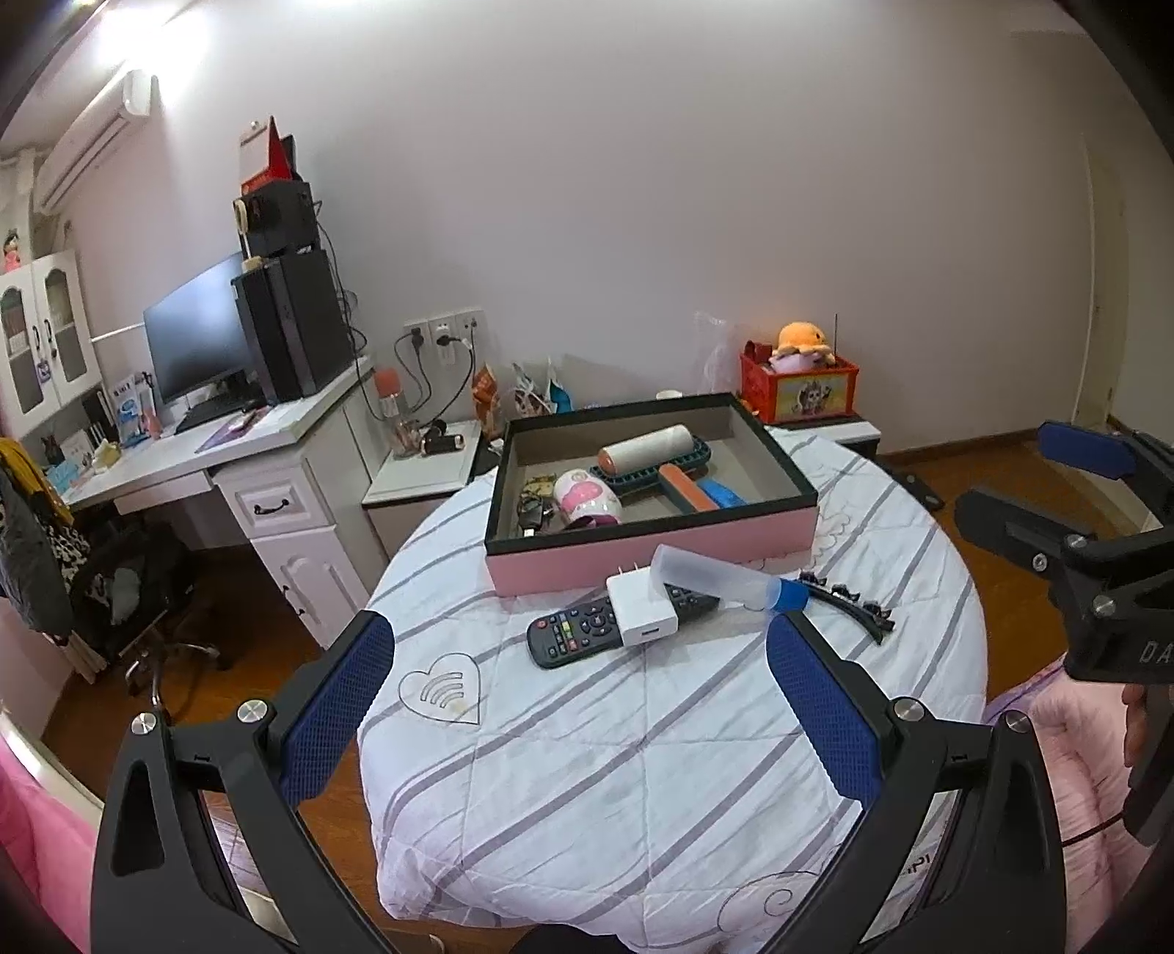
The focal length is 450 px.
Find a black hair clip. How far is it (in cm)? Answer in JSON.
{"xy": [852, 605], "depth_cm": 28.8}
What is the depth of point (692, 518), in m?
0.339
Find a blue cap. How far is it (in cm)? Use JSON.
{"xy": [792, 596], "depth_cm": 29.8}
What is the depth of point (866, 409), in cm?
139.7
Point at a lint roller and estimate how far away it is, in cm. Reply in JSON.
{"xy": [645, 447], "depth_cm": 46.8}
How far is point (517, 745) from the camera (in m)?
0.249
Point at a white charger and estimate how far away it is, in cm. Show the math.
Location: (643, 609)
Opposite edges: (615, 614), (670, 597)
Apparent size = √((670 - 615)² + (614 - 597)²) = 58 px
Actual size ≈ 3.9 cm
Depth = focal length · actual size / apparent size = 450 · 3.9 / 58 = 30.3 cm
